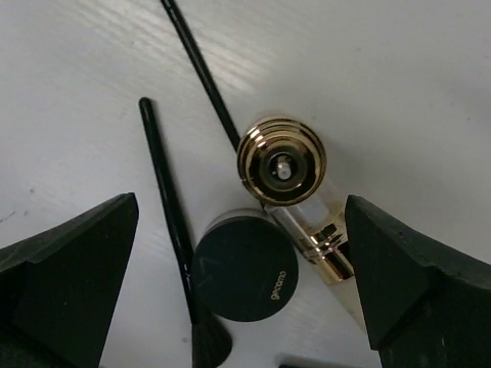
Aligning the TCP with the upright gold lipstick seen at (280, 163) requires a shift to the right.
